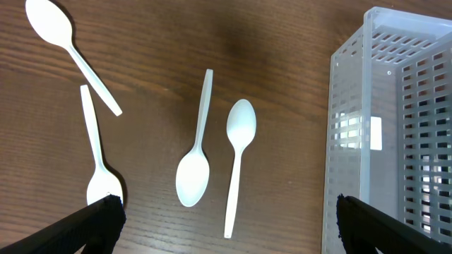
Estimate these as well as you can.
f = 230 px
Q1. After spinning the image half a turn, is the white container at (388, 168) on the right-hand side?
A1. no

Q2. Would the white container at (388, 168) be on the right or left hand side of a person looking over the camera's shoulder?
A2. right

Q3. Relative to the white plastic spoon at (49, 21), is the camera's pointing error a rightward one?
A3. yes

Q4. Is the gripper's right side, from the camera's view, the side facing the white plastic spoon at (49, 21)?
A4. no

